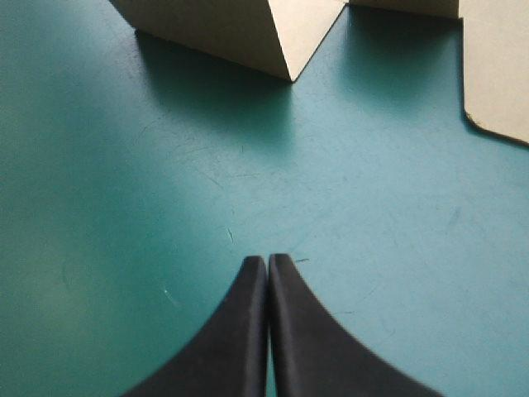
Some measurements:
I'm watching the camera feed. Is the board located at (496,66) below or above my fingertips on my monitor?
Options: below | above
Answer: above
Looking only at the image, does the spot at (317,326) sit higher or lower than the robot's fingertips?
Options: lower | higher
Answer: lower
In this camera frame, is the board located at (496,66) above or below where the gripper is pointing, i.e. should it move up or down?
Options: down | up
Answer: up
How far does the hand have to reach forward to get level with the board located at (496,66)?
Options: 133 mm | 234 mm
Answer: 234 mm
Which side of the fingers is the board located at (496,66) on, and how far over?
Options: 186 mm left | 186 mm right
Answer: 186 mm right
